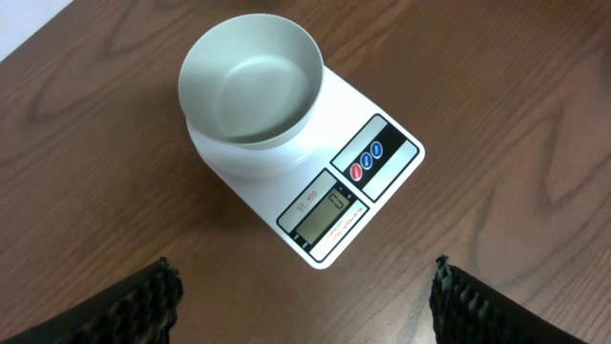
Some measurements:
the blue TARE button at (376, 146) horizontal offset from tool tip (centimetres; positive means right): +6.4
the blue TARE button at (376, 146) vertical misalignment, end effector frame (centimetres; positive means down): +3.5
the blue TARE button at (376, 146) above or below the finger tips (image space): above
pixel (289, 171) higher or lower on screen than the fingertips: higher
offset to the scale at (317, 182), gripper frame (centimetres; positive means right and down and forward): (+0.8, +6.3, +18.1)
